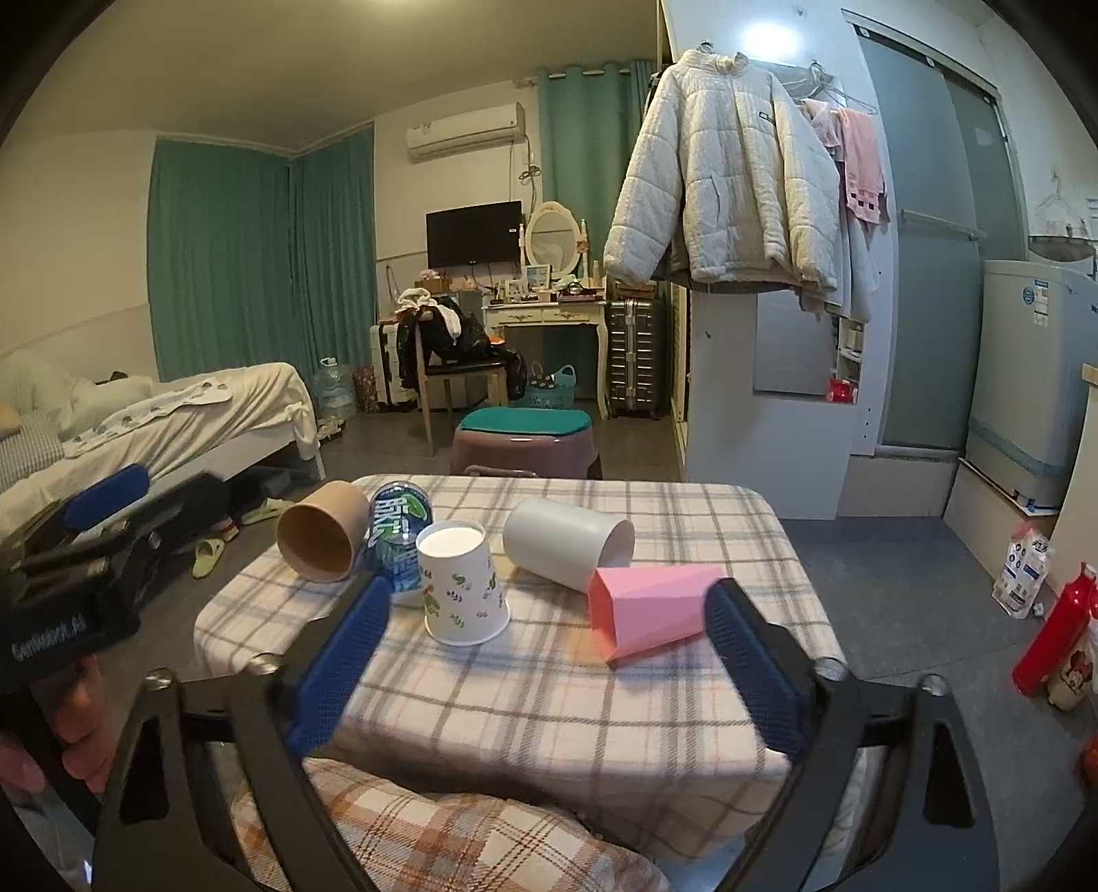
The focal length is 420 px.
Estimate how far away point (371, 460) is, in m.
2.07
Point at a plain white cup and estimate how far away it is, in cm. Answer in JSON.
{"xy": [567, 543], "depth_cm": 33.1}
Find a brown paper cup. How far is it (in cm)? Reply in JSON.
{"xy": [323, 541], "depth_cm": 42.2}
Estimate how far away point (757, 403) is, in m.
1.21
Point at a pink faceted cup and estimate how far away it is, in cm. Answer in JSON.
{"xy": [652, 611], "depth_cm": 26.3}
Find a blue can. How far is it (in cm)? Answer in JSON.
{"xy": [399, 543], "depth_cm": 34.1}
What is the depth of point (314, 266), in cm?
307.8
